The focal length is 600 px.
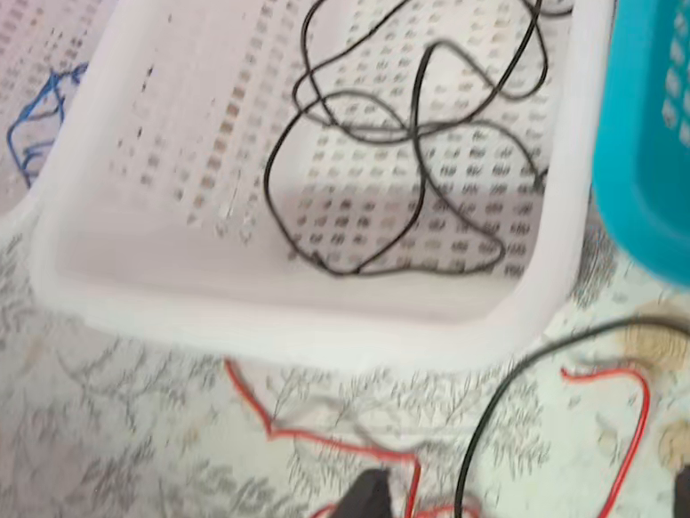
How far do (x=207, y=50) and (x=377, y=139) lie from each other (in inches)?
4.07

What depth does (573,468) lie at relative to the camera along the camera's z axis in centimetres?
24.2

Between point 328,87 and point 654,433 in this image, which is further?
point 328,87

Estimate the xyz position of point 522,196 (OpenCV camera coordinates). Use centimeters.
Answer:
(8.5, -2.8, 28.2)

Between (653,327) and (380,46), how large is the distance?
0.234m

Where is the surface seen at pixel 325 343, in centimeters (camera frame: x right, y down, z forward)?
(-0.4, 2.4, 20.4)

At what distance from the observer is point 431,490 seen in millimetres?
283

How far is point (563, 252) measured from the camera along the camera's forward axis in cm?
15.9

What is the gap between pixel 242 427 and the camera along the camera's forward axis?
36.6 centimetres

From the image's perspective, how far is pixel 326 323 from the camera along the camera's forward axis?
0.205 metres

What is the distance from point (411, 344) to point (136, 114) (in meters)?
0.222

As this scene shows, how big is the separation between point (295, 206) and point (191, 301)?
5.48 inches

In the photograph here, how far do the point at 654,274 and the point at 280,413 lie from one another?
24.6 centimetres

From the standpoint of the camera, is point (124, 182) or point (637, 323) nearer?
point (637, 323)

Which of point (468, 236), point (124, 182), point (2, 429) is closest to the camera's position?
point (468, 236)

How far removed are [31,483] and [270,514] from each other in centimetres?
19.5

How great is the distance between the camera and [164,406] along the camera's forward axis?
16.09 inches

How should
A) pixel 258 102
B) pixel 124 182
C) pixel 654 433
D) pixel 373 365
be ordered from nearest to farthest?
pixel 373 365 → pixel 654 433 → pixel 124 182 → pixel 258 102

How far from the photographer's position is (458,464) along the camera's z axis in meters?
0.277

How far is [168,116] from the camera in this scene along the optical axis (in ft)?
1.157

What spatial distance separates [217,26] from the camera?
365 mm

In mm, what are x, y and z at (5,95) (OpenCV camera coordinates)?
(-253, -126, 560)

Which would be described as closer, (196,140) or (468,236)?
(468,236)
